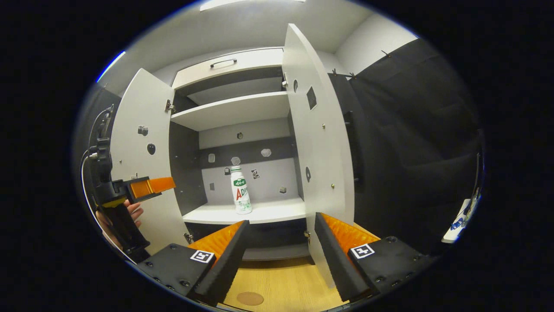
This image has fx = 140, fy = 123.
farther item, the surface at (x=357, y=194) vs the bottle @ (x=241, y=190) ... The surface at (x=357, y=194)
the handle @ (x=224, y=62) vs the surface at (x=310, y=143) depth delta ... 144 mm
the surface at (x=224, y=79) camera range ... 501 mm
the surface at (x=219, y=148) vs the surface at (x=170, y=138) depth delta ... 311 mm
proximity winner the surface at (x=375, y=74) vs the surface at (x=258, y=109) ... The surface at (x=258, y=109)
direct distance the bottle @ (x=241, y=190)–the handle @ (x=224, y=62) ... 680 mm
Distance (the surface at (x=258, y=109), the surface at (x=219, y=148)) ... 387 mm
